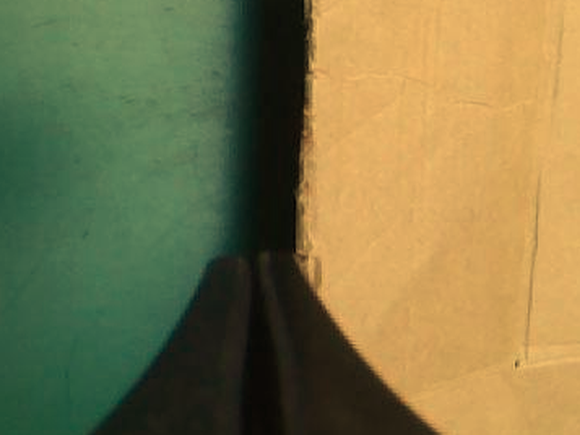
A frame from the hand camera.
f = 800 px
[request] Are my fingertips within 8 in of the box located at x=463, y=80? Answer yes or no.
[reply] Yes.
